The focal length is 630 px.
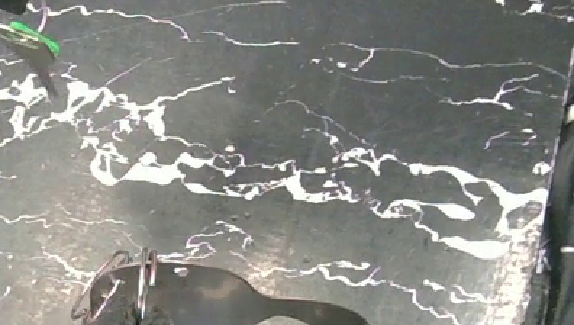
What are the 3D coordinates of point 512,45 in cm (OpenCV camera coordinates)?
(10.7, -5.6, 34.6)

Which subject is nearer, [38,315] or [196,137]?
[38,315]

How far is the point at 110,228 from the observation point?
308 millimetres

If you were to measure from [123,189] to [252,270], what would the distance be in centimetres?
8.1

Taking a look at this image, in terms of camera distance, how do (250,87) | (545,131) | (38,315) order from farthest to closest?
1. (250,87)
2. (545,131)
3. (38,315)

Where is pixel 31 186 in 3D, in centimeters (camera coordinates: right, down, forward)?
(-13.8, 1.2, 32.2)

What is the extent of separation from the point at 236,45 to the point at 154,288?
14.4 cm

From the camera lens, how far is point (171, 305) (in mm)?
287

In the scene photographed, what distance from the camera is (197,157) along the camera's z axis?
325mm

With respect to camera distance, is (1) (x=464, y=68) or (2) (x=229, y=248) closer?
(2) (x=229, y=248)

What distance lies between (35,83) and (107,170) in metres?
0.079

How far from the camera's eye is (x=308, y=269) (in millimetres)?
294

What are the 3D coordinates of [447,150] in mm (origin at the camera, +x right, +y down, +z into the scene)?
(73, -5, 320)

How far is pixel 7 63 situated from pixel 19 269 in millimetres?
136

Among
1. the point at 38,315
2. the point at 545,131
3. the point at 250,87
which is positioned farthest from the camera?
the point at 250,87

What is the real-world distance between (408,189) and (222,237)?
0.292 feet

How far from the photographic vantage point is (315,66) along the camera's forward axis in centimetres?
34.8

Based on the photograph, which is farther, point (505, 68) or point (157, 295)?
point (505, 68)

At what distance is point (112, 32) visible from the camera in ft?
1.210

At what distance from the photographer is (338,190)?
31.3 centimetres

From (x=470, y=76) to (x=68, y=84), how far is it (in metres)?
0.212

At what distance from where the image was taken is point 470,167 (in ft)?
1.034

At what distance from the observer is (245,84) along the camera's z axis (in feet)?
1.132
